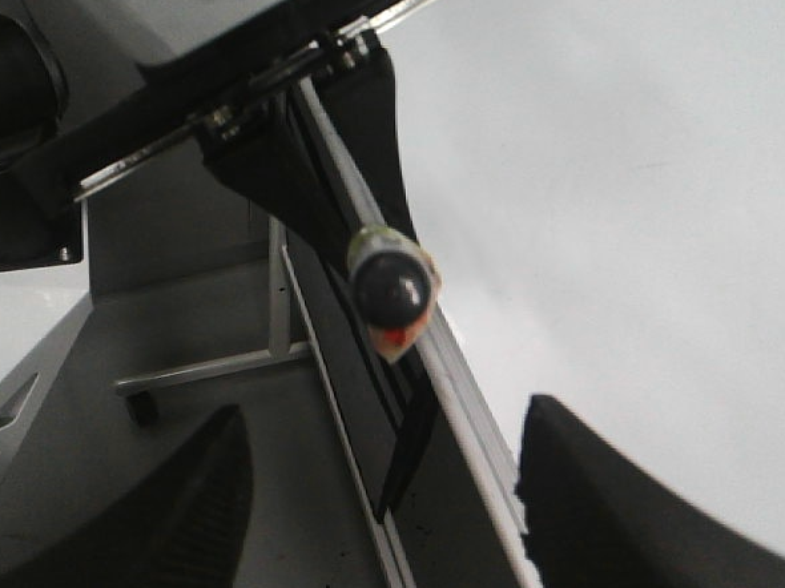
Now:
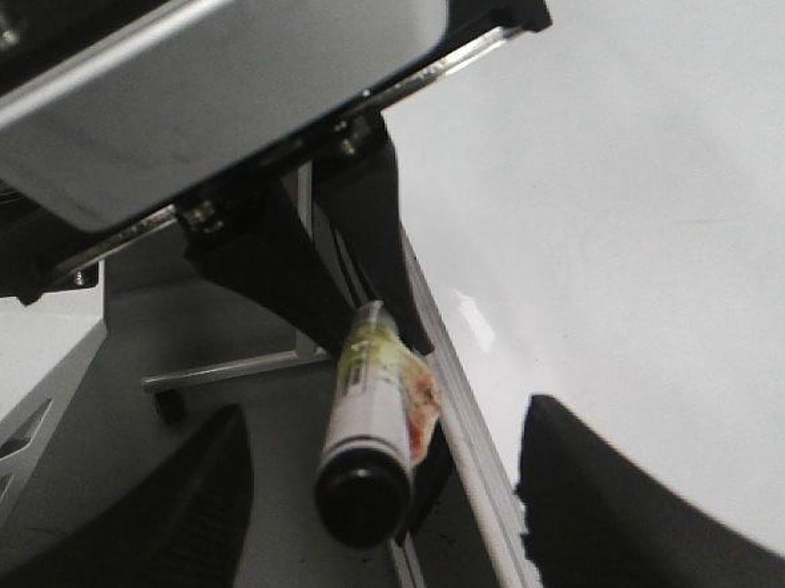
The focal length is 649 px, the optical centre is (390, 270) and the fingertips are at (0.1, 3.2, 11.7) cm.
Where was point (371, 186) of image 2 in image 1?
[373, 92]
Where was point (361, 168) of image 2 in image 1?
[363, 74]
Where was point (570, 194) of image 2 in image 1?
[535, 151]
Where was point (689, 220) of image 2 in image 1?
[644, 167]
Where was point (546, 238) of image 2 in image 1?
[515, 193]
